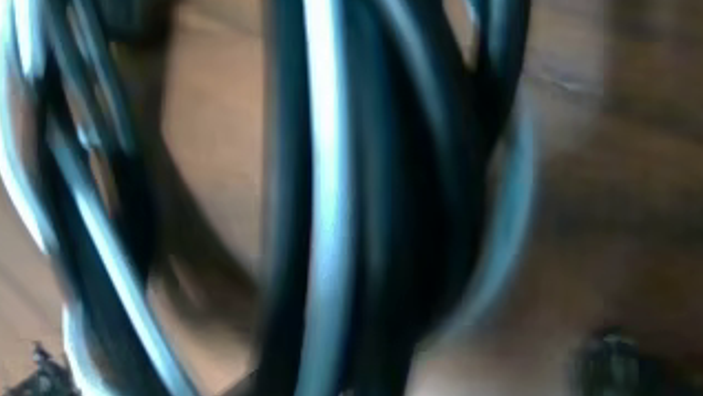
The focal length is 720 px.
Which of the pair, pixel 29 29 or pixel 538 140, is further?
pixel 29 29

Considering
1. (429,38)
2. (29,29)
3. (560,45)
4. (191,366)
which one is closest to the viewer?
(429,38)

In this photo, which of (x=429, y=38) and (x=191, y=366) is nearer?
(x=429, y=38)

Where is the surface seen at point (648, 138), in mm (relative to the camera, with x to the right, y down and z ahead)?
(38, -8, 95)

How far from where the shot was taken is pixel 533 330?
0.11 metres

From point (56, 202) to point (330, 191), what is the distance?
0.271 ft

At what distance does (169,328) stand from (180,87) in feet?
0.17

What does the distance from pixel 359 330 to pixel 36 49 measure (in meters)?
0.09

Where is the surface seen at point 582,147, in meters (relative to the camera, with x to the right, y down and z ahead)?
(0.032, -0.007, 0.100)

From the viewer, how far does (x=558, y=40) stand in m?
0.10

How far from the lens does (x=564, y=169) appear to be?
0.333 ft

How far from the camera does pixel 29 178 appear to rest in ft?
0.47

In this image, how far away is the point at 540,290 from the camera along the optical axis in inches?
4.16

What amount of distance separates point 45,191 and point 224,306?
0.141ft

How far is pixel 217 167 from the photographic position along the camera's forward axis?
0.469 feet

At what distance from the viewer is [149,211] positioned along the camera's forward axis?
0.15 metres

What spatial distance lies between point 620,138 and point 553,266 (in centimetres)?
2.0

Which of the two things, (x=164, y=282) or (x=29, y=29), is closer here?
(x=29, y=29)

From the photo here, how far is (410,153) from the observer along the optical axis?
0.08 m

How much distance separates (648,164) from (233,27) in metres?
0.08

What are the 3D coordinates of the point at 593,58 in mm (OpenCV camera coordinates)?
(33, -19, 98)

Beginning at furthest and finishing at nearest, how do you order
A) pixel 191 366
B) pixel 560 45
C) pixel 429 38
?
pixel 191 366 → pixel 560 45 → pixel 429 38

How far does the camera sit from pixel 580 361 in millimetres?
104
